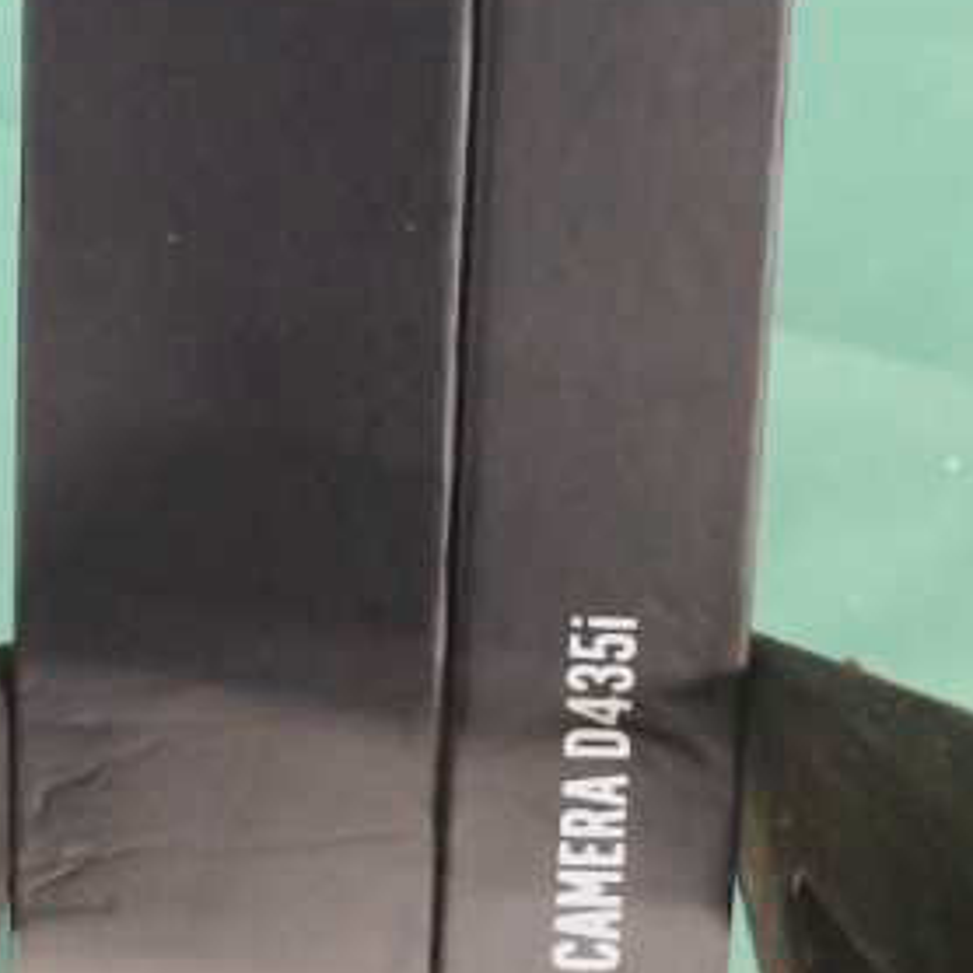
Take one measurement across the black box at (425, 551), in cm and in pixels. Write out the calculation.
Real size ≈ 4.6 cm
Opposite edges: (23, 547), (748, 555)
Size in pixels = √((748 − 23)² + (555 − 547)²) = 725 px
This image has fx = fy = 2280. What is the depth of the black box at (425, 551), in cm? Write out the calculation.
Depth = focal length × real size ÷ size in pixels = 2280 × 4.6 ÷ 725 = 14.5 cm
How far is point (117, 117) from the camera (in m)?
0.14
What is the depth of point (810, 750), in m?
0.13
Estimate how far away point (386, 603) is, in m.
0.14
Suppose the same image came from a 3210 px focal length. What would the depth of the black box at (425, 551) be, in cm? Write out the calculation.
Depth = focal length × real size ÷ size in pixels = 3210 × 4.6 ÷ 725 = 20.4 cm
